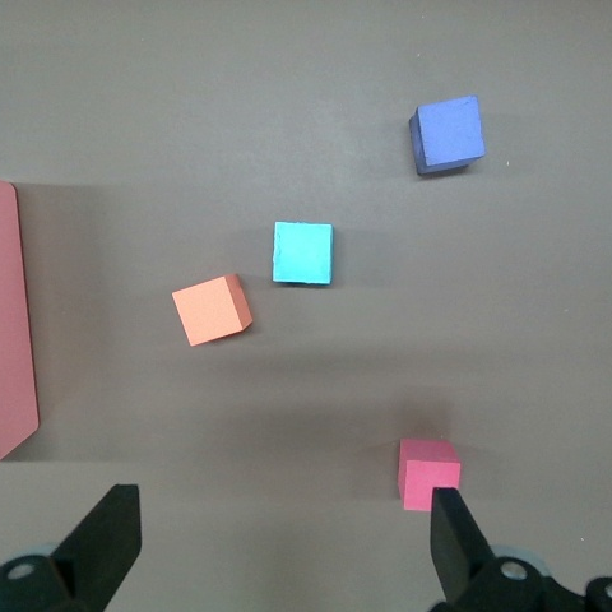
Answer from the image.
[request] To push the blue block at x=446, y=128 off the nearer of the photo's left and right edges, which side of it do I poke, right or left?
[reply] left
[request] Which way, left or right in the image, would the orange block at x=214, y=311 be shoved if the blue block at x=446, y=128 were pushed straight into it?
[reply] left
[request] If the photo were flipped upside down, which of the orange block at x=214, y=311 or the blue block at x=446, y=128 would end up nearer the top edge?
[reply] the orange block
